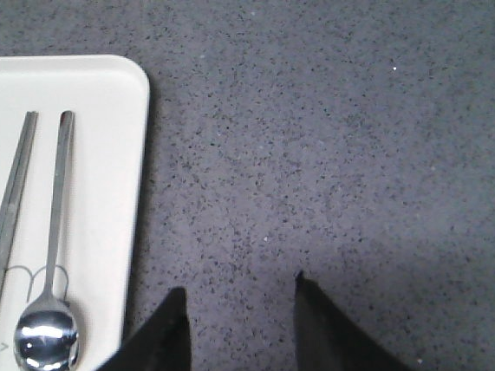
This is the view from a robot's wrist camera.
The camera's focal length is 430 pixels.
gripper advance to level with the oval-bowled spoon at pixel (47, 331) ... 10 centimeters
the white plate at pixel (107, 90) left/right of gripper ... left
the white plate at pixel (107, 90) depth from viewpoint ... 32 centimeters
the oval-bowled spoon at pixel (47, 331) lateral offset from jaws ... left: 11 centimeters
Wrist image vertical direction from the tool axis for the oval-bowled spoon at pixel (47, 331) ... down
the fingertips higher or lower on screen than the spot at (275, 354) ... higher
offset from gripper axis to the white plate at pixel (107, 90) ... left: 10 centimeters, up: 3 centimeters
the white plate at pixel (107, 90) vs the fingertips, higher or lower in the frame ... higher
